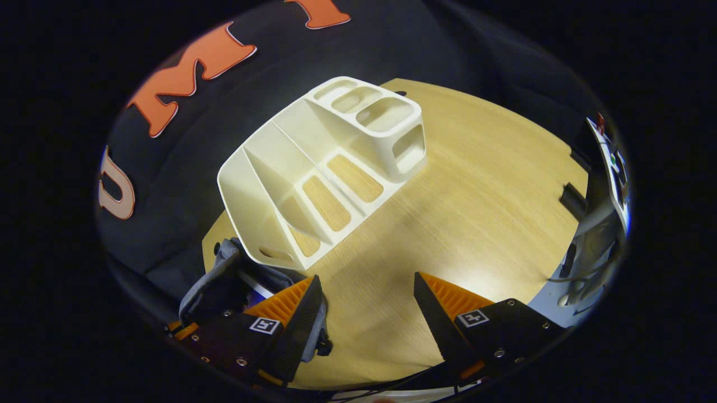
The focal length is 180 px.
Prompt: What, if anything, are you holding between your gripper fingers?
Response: Nothing; the gripper is open and empty.

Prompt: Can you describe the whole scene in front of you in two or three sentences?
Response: A cream-coloured plastic organizer with several open compartments sits on a light wooden surface. Behind it is a dark backdrop with large orange letters, and there is some grey and black material at the lower left and clutter at the right edge. Two black gripper fingers with orange ribbed pads reach in from the bottom.

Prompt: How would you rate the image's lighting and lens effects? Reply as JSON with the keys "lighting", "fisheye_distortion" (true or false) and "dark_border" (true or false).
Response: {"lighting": "bright on the wooden surface, dark around the edges", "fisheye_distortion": true, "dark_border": true}

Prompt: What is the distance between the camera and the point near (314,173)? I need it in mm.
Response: ~421 mm

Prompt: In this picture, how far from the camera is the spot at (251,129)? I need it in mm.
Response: ~405 mm

